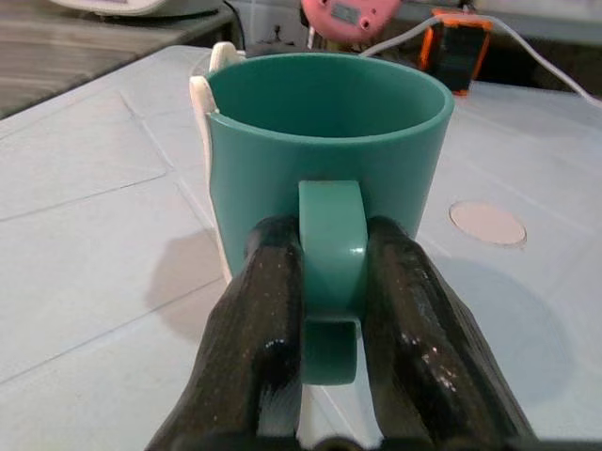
- Depth of the spot at pixel x=456, y=238 minus depth of the teal mug at pixel x=324, y=142 in inches?
- That's about 5.8 inches.
- Depth of the spot at pixel x=267, y=19 minus depth of the spot at pixel x=264, y=183 in inches?
- That's about 31.3 inches.
- Depth of the spot at pixel x=18, y=91 minus depth of the spot at pixel x=128, y=302 in inches?
- That's about 7.7 inches.
